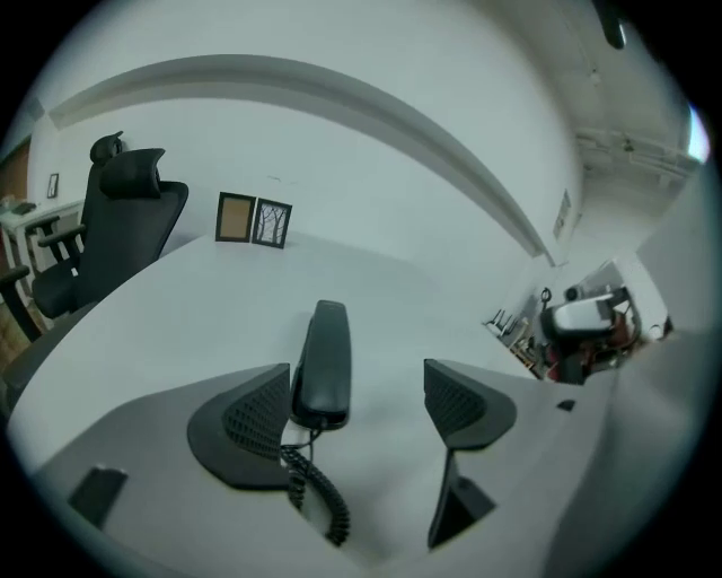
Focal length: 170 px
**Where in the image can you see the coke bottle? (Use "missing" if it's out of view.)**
missing

